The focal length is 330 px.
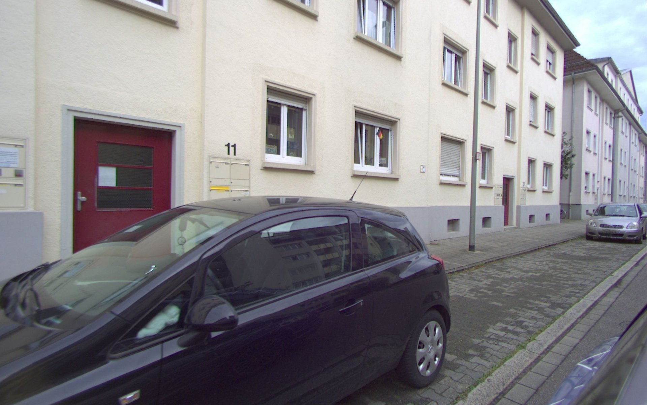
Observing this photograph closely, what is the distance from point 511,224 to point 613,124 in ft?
84.3

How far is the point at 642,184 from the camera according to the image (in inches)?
1800

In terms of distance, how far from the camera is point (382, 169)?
873cm

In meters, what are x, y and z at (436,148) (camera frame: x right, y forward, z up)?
(3.68, 10.47, 1.50)

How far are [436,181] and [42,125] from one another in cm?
954

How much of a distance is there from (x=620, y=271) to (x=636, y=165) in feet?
148

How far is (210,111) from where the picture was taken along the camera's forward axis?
548 cm

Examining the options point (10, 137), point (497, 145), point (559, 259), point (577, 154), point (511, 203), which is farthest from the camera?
point (577, 154)

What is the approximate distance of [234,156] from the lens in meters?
5.76

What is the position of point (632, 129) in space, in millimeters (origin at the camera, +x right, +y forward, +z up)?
(35215, 37637, 7499)

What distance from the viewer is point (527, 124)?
51.4 ft

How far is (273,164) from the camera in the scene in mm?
6212

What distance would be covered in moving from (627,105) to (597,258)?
109ft

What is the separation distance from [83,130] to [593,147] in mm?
32729

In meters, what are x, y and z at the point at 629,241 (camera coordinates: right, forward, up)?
(11.82, 12.73, -1.55)

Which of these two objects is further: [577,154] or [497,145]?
[577,154]

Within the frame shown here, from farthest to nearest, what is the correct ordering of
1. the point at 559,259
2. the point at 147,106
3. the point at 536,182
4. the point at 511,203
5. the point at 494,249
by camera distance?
the point at 536,182, the point at 511,203, the point at 494,249, the point at 559,259, the point at 147,106

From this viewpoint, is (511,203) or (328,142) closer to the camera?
(328,142)

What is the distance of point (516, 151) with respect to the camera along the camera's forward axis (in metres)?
15.3

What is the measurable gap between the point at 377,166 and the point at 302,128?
2535 millimetres

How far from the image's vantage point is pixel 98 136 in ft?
15.5

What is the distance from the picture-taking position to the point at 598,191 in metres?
27.2

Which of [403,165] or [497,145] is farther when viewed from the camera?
[497,145]
